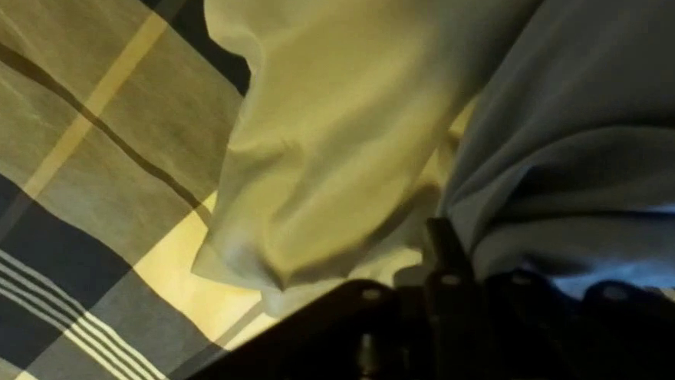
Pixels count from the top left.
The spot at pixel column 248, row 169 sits 28.9 cm from the camera.
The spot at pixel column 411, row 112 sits 25.6 cm from the camera.
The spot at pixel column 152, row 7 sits 27.5 cm from the camera.
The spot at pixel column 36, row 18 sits 28.6 cm from the camera.
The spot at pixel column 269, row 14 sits 24.7 cm from the camera.
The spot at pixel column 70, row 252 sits 37.0 cm from the camera.
